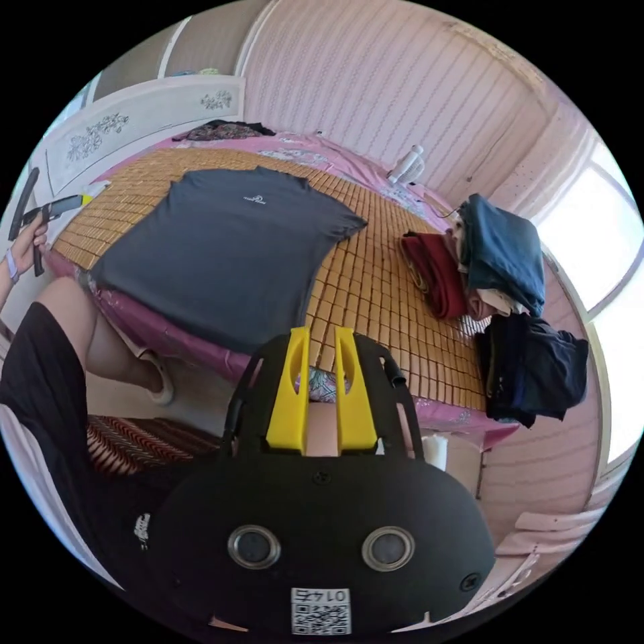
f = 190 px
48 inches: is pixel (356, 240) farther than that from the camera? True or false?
False.
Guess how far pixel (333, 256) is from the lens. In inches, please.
20.6 inches.
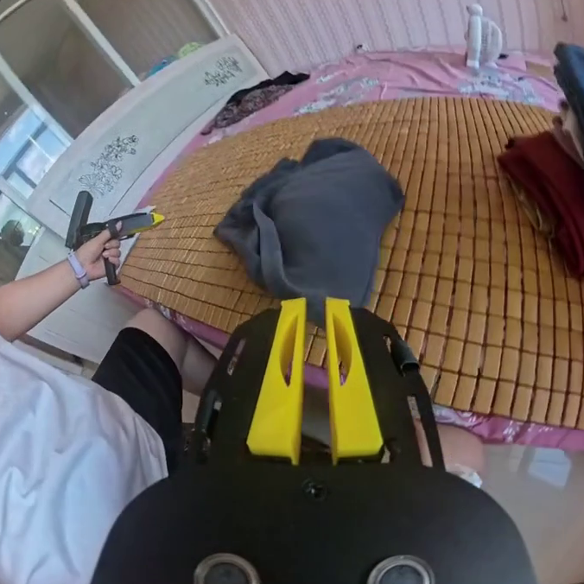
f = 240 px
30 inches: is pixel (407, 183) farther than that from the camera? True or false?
False.
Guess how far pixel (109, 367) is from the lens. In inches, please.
20.4 inches.
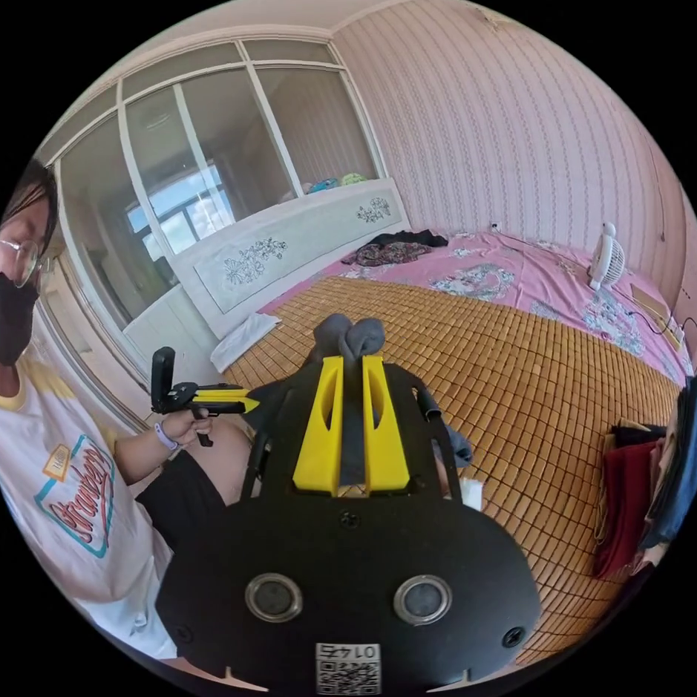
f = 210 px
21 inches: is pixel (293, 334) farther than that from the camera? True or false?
True.
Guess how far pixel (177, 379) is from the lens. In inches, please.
57.7 inches.
